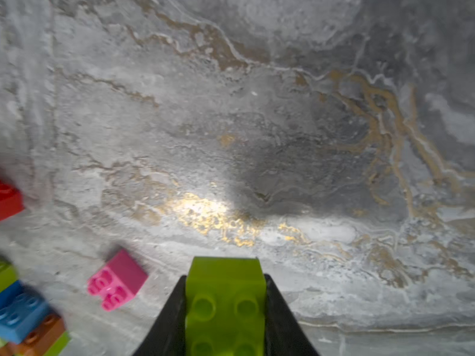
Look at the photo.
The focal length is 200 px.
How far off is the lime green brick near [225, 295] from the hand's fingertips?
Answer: 0.7 inches.
